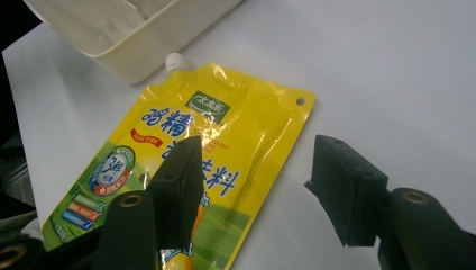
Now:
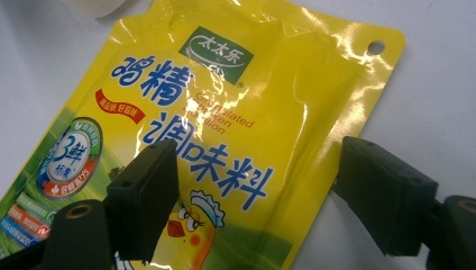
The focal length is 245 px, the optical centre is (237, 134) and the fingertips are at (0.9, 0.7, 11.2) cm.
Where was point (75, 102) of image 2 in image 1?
[115, 137]
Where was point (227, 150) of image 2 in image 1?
[212, 162]
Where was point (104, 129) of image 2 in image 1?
[136, 152]
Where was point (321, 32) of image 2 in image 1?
[270, 93]
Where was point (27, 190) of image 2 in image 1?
[82, 192]
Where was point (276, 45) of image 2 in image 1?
[243, 101]
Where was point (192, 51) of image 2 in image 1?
[193, 104]
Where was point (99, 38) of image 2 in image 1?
[131, 97]
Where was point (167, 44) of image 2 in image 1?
[177, 101]
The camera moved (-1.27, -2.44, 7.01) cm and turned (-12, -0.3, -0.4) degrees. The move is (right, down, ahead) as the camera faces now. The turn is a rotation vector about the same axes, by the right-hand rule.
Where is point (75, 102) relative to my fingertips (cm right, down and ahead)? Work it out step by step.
Same point in image 1: (115, 137)
Lens distortion: small
Corrected for the turn = (115, 137) rotated by (12, 0.3, 0.4) degrees = (114, 84)
Disparity in x = 114 - 75 = 39 px
Pixels from centre = 114 - 237 = -123 px
Depth = (focal length * move right - pixels from centre * move ahead) / disparity = (245 * (-1.27) - (-123) * 7.01) / 39 = (-311.15 - (-862.23)) / 39 = 551.08 / 39 = 14.1 cm
Right of the camera = (x - centre x) * depth / focal length = (75 - 237) * 14.1 / 245 = -9.3 cm
Down from the camera = (y - centre y) * depth / focal length = (102 - 134) * 14.1 / 245 = -1.8 cm
From the fingertips = (right, down, depth) - fingertips = (-9.3, -1.8, 14.1) - (0.9, 0.7, 11.2) = (-10.2, -2.5, 2.9) cm
Between the fingers? no
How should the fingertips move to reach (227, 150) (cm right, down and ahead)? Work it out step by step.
Same point in image 1: (212, 162)
Lens distortion: small
Corrected for the turn = (212, 162) rotated by (12, 0.3, 0.4) degrees = (213, 110)
Disparity in y = 110 - 150 = -40 px
Pixels from centre = 110 - 134 = -24 px
Depth = (focal length * move down - pixels from centre * move ahead) / disparity = (245 * (-2.44) - (-24) * 7.01) / (-40) = (-597.8 - (-168.24)) / (-40) = -429.56 / (-40) = 10.7 cm
Right of the camera = (x - centre x) * depth / focal length = (227 - 237) * 10.7 / 245 = -0.4 cm
Down from the camera = (y - centre y) * depth / focal length = (150 - 134) * 10.7 / 245 = 0.7 cm
From the fingertips = (right, down, depth) - fingertips = (-0.4, 0.7, 10.7) - (0.9, 0.7, 11.2) = (-1.3, 0.0, -0.5) cm
Between the fingers? yes
